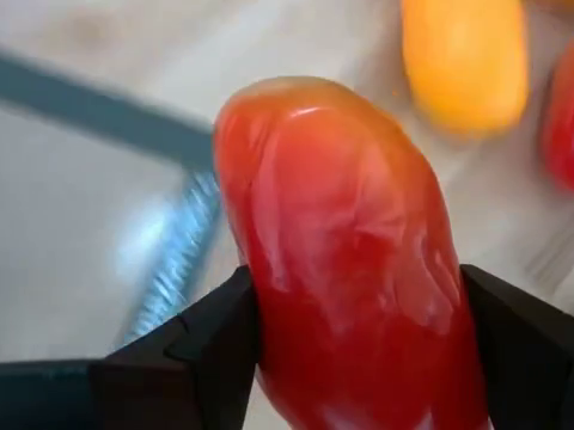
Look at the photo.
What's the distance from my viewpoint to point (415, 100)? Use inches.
8.5 in
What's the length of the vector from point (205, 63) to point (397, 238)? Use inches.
6.7 in
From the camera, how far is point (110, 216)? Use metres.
0.197 m
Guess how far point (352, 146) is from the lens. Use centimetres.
8.7 cm
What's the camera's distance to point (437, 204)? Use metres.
0.089 m
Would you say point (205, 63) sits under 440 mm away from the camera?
yes
